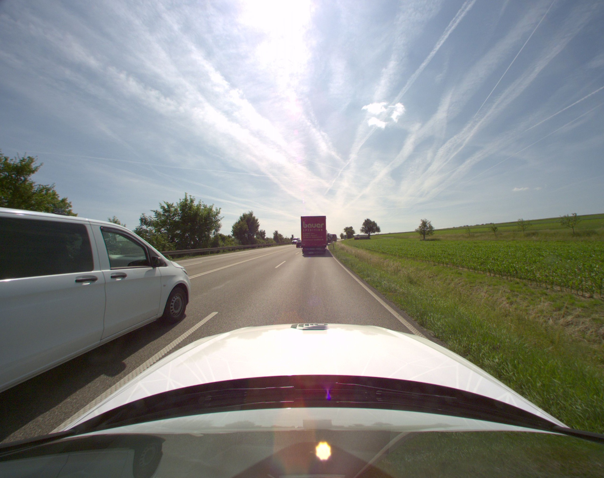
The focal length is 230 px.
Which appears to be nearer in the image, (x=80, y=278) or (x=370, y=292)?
(x=80, y=278)

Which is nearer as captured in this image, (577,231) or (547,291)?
(547,291)

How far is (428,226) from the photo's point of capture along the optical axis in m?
66.5

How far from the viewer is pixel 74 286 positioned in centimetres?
250

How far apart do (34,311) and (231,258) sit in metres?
19.7

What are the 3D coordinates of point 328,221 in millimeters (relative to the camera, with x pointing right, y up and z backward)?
(2199, 1599, -22637)

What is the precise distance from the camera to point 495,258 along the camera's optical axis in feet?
52.0

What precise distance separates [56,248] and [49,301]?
558 millimetres

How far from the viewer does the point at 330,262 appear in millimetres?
15168

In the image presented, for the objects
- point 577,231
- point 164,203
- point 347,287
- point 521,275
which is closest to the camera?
point 347,287

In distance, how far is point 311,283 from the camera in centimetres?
781

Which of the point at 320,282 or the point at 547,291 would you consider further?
the point at 547,291

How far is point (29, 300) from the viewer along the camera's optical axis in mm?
2072

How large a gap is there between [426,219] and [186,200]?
64.3m

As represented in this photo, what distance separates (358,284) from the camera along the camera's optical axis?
7.59 m

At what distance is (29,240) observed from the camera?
2.16m

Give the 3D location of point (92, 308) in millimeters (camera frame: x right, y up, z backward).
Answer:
(-2491, -810, -2629)

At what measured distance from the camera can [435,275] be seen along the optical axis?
46.1ft

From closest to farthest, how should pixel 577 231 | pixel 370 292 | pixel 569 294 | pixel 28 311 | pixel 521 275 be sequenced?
pixel 28 311
pixel 370 292
pixel 569 294
pixel 521 275
pixel 577 231

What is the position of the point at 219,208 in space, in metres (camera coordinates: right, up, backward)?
(-12.03, 4.03, -31.52)

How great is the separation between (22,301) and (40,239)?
0.63 m

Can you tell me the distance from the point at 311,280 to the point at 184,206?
25.3 metres

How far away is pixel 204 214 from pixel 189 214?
1.60 meters
